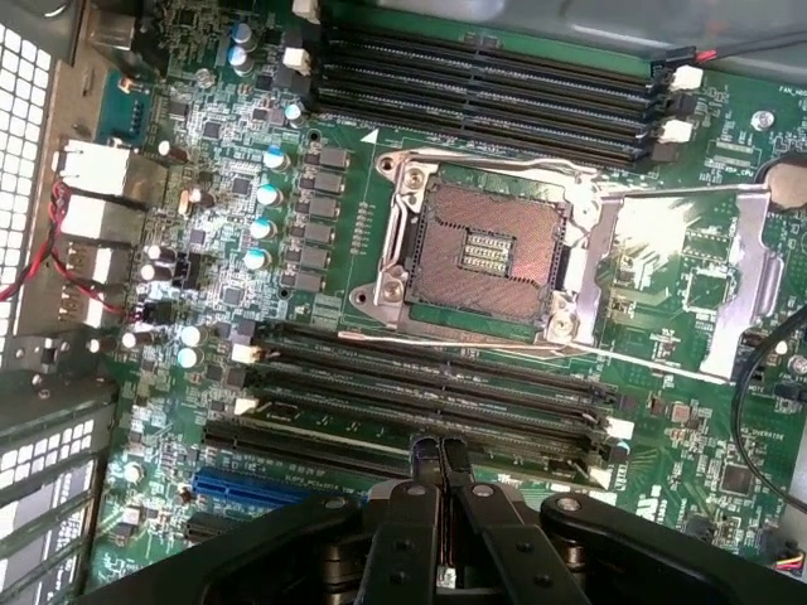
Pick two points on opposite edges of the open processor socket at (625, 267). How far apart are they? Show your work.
Actual size ≈ 13.2 cm
Endpoints: (386, 233), (778, 289)
Apparent size = √((778 − 386)² + (289 − 233)²) = 396 px
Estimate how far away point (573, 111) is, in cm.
19.9
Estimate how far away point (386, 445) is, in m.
0.20
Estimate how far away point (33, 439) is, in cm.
16.6
